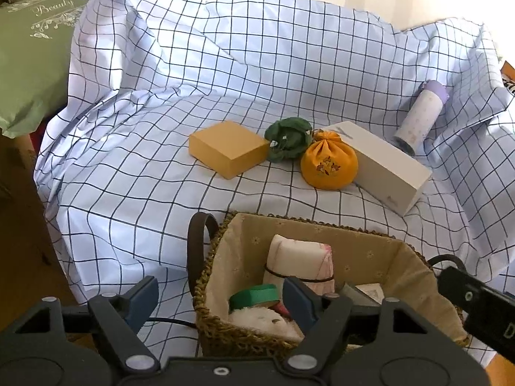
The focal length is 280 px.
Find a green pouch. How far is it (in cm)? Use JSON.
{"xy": [288, 139], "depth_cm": 37.7}
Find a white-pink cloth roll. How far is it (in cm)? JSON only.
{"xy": [301, 261], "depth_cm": 26.3}
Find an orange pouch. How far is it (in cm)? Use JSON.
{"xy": [329, 165], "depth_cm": 33.3}
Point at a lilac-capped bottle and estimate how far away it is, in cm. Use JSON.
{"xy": [417, 122], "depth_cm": 43.4}
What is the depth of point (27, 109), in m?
0.290
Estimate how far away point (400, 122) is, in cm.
51.3
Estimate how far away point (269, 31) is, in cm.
48.6
